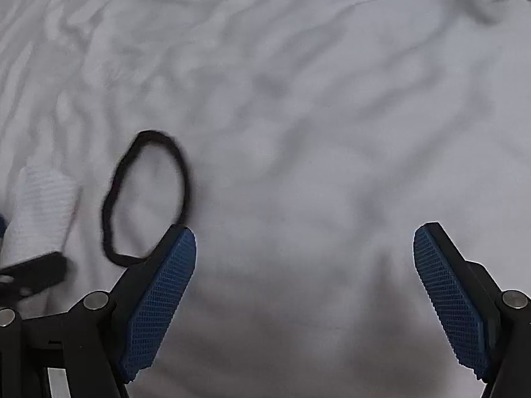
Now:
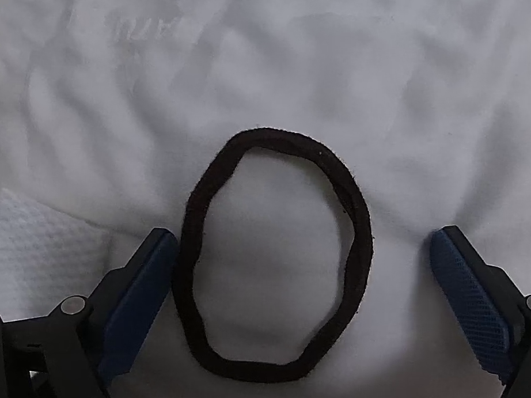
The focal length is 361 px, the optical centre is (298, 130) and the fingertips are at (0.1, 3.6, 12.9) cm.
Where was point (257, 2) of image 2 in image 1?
[176, 59]
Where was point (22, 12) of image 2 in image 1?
[57, 57]
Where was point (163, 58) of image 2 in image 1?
[125, 91]
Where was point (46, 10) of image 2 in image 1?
[72, 57]
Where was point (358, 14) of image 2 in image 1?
[227, 64]
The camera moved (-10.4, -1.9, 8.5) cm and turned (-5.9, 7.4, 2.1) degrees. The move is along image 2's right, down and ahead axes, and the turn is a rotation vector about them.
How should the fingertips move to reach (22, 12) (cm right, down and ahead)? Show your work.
Match in image 1: (57, 57)
Lens distortion: too large to triangulate
Depth by eye ≈ 15.6 cm
Right of the camera ≈ -16.1 cm
Down from the camera ≈ -6.8 cm
From the fingertips = (right, down, depth) - fingertips = (-16.1, -6.8, 15.6) - (0.1, 3.6, 12.9) = (-16.2, -10.4, 2.7) cm
Between the fingers? no
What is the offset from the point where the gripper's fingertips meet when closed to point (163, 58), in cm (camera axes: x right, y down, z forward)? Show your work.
Match in image 1: (125, 91)
Lens distortion: too large to triangulate
Depth by eye ≈ 13.5 cm
Right of the camera ≈ -5.4 cm
Down from the camera ≈ -2.9 cm
From the fingertips = (right, down, depth) - fingertips = (-5.4, -2.9, 13.5) - (0.1, 3.6, 12.9) = (-5.5, -6.5, 0.6) cm
Between the fingers? no
